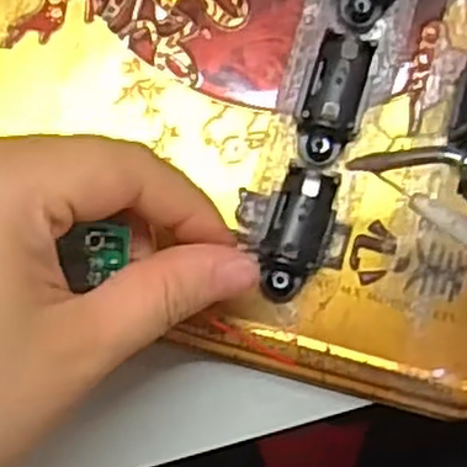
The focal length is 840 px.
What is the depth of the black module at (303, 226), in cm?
22.5
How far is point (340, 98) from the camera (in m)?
0.22
